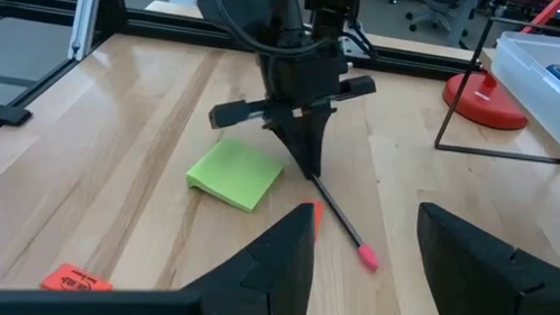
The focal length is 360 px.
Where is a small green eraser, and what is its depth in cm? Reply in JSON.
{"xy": [235, 173], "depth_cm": 37.8}
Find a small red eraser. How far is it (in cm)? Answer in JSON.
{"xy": [67, 279], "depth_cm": 27.2}
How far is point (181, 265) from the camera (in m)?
0.302
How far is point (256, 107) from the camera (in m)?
0.370
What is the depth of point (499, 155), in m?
0.509
